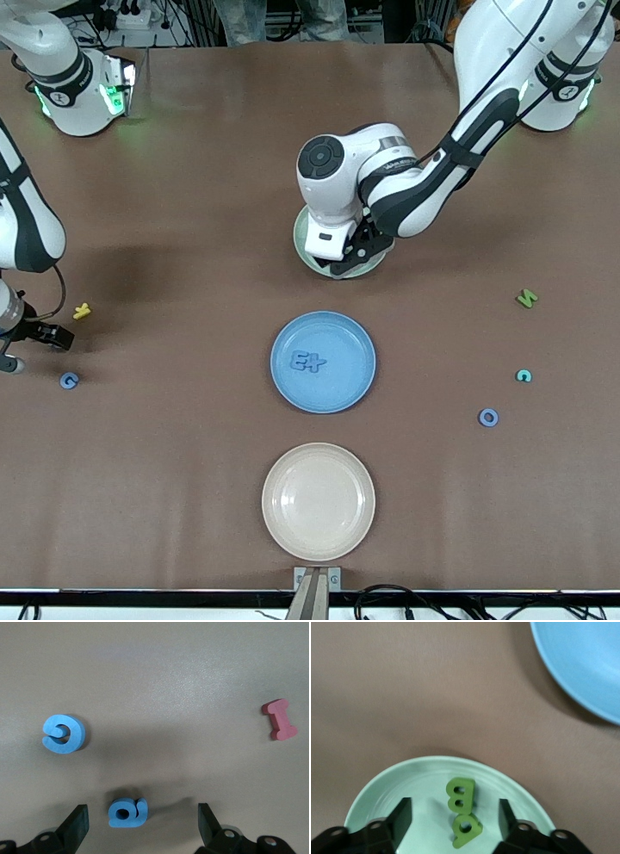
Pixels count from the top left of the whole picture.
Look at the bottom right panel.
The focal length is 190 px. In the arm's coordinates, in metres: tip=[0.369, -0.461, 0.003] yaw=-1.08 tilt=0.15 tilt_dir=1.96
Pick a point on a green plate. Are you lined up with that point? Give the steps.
Green plate: at (427, 781)
Where the gripper would land: (455, 810)
Offset right in the picture ≈ -0.026 m
Offset up in the picture ≈ 0.025 m
Picture right, in the arm's axes = (cos(yaw), sin(yaw)) = (cos(-1.08), sin(-1.08)) = (0.471, -0.882)
Picture up, in the arm's axes = (-sin(yaw), cos(yaw)) = (0.882, 0.471)
Move = offset right · picture right + offset up · picture up = -0.026 · (0.471, -0.882) + 0.025 · (0.882, 0.471) = (0.010, 0.035) m
Target = tip + move = (0.369, -0.461) + (0.010, 0.035) = (0.379, -0.426) m
Length of the move = √(0.010² + 0.035²) = 0.036 m
Lined up (within 0.02 m)? 0.036 ≥ 0.02, so no
